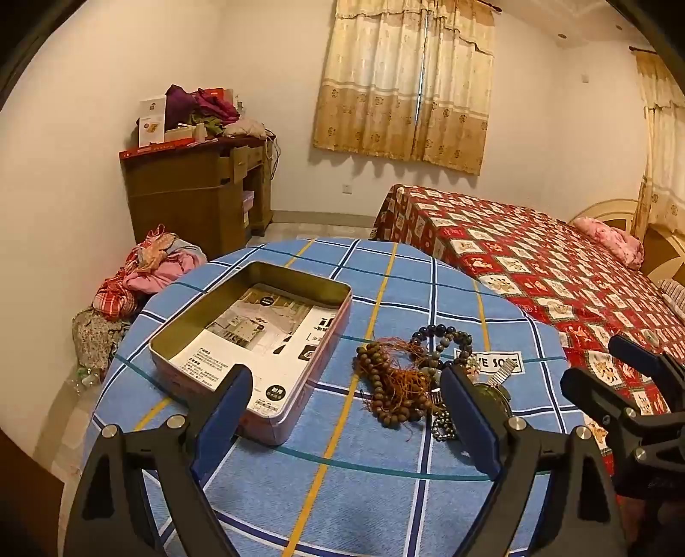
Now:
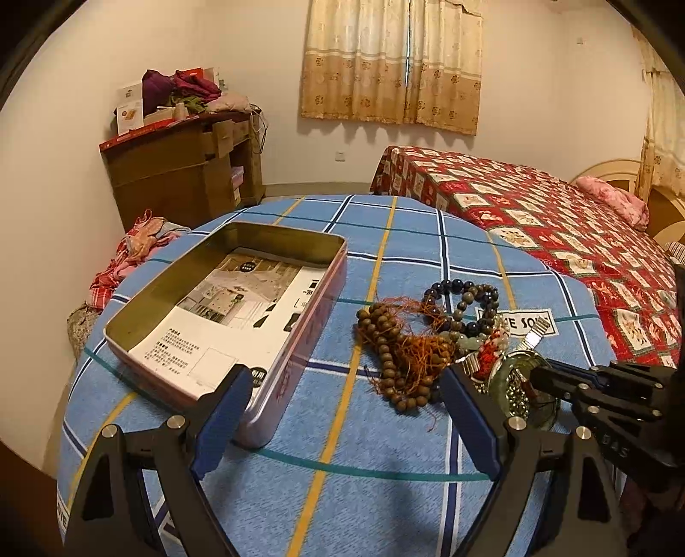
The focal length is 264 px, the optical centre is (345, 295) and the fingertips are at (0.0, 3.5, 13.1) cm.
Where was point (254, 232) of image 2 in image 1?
[274, 273]
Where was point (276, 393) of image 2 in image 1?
[295, 406]
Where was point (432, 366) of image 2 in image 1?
[412, 392]
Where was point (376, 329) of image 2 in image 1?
[371, 362]
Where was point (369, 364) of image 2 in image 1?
[364, 389]
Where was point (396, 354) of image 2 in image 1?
[385, 382]
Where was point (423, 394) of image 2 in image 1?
[403, 413]
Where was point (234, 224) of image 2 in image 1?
[257, 264]
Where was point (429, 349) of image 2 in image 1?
[410, 380]
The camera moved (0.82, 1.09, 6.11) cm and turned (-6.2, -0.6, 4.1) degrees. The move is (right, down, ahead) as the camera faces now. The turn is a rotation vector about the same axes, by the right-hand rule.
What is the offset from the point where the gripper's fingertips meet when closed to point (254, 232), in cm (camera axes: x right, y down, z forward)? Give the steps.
In image 1: (274, 273)
Lens distortion: too large to triangulate
Depth ≈ 28.7 cm
Right of the camera ≈ -10.5 cm
Down from the camera ≈ -7.2 cm
From the fingertips = (right, down, depth) - fingertips = (-10.5, -7.2, 28.7) - (0.0, 3.5, 13.1) = (-10.5, -10.7, 15.6) cm
Would closing now pinch that exact spot? no
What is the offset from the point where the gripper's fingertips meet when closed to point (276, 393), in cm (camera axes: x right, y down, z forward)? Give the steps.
In image 1: (295, 406)
Lens distortion: small
With the camera's turn undone = (295, 406) rotated by (6.2, 0.6, -4.1) degrees = (306, 377)
Disparity in x = 306 - 276 = 30 px
Pixels from centre = 306 - 345 = -39 px
Depth = (focal length * move right - pixels from centre * move ahead) / disparity = (264 * 0.82 - (-39) * 6.11) / 30 = (216.48 - (-238.29)) / 30 = 454.77 / 30 = 15.2 cm
Right of the camera ≈ -4.2 cm
Down from the camera ≈ 6.1 cm
From the fingertips = (right, down, depth) - fingertips = (-4.2, 6.1, 15.2) - (0.0, 3.5, 13.1) = (-4.2, 2.6, 2.1) cm
Would closing now pinch that exact spot? no
